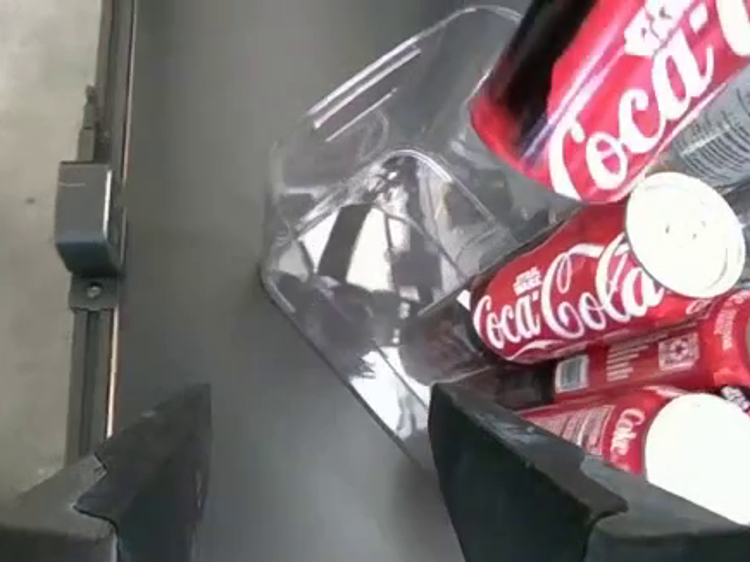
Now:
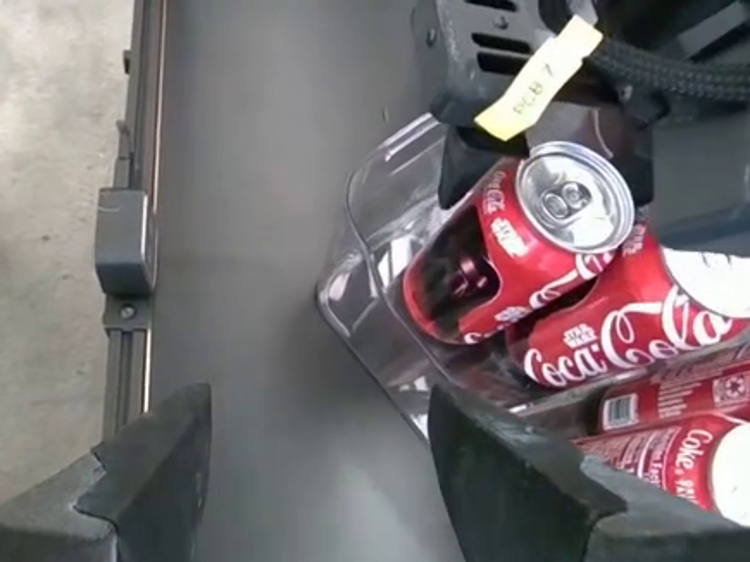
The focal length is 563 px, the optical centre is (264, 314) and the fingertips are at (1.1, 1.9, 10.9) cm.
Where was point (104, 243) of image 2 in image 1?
[64, 221]
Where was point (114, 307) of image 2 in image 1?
[80, 286]
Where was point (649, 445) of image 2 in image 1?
[584, 428]
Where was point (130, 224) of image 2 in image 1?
[92, 200]
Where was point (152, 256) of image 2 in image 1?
[119, 232]
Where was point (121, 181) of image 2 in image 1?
[85, 153]
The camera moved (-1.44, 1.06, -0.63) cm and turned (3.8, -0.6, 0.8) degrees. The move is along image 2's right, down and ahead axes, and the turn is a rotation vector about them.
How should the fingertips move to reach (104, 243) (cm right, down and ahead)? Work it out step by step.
Same point in image 1: (64, 221)
Lens distortion: small
Without the rotation = (64, 221) rotated by (-3.8, 0.6, -0.8) degrees = (71, 262)
Disparity in x = 71 - 104 = -33 px
Pixels from centre = 71 - 264 = -193 px
Depth = (focal length * move right - pixels from centre * move ahead) / disparity = (563 * (-1.44) - (-193) * (-0.63)) / (-33) = (-810.72 - 121.59) / (-33) = -932.31 / (-33) = 28.3 cm
Right of the camera = (x - centre x) * depth / focal length = (104 - 264) * 28.3 / 563 = -8.0 cm
Down from the camera = (y - centre y) * depth / focal length = (243 - 314) * 28.3 / 563 = -3.6 cm
From the fingertips = (right, down, depth) - fingertips = (-8.0, -3.6, 28.3) - (1.1, 1.9, 10.9) = (-9.1, -5.5, 17.4) cm
Between the fingers? no
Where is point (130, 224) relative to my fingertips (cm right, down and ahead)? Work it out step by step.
Same point in image 1: (92, 200)
Lens distortion: small
Without the rotation = (92, 200) rotated by (-3.8, 0.6, -0.8) degrees = (99, 241)
Disparity in x = 99 - 130 = -31 px
Pixels from centre = 99 - 264 = -165 px
Depth = (focal length * move right - pixels from centre * move ahead) / disparity = (563 * (-1.44) - (-165) * (-0.63)) / (-31) = (-810.72 - 103.95) / (-31) = -914.67 / (-31) = 29.5 cm
Right of the camera = (x - centre x) * depth / focal length = (130 - 264) * 29.5 / 563 = -7.0 cm
Down from the camera = (y - centre y) * depth / focal length = (224 - 314) * 29.5 / 563 = -4.7 cm
From the fingertips = (right, down, depth) - fingertips = (-7.0, -4.7, 29.5) - (1.1, 1.9, 10.9) = (-8.1, -6.6, 18.6) cm
Between the fingers? no
